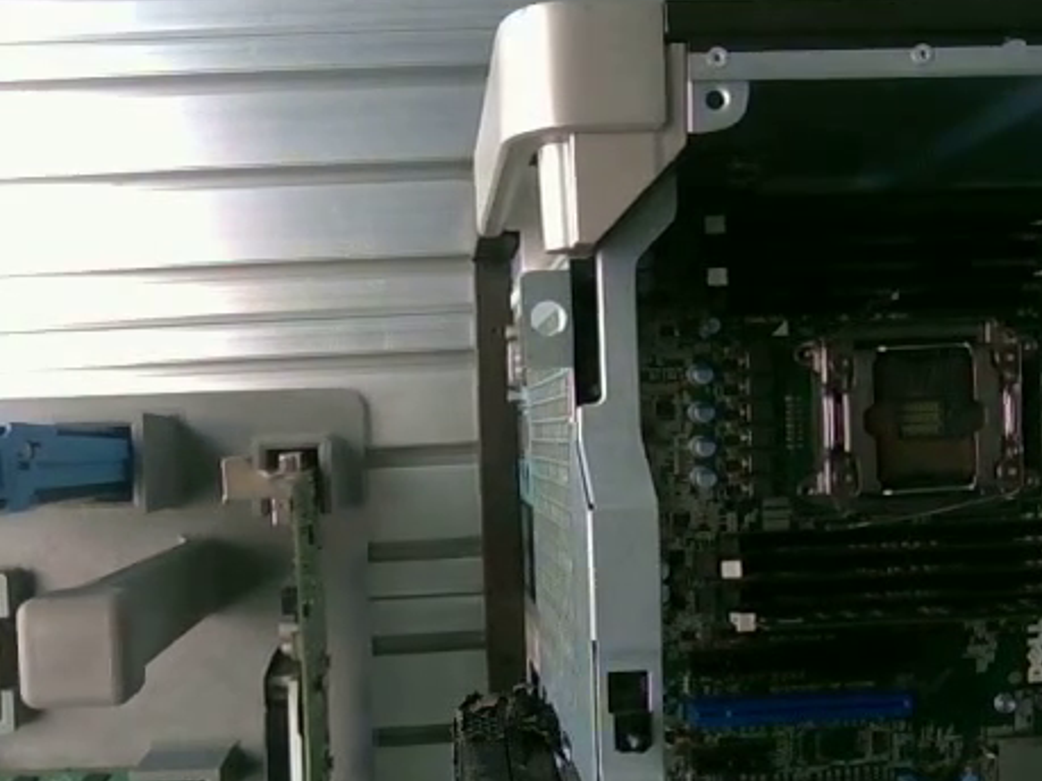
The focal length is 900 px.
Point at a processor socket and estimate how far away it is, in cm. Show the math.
Pixel: (920, 402)
Endpoints: (817, 412), (1019, 407)
Span in the image = sqrt((1019 - 817)^2 + (412 - 407)^2) = 202 px
True span ≈ 8.5 cm
Distance = focal length * true span / span in the image = 900 * 8.5 / 202 = 37.9 cm
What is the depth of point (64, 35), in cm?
36.9
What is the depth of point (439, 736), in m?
0.383
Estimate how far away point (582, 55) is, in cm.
20.8
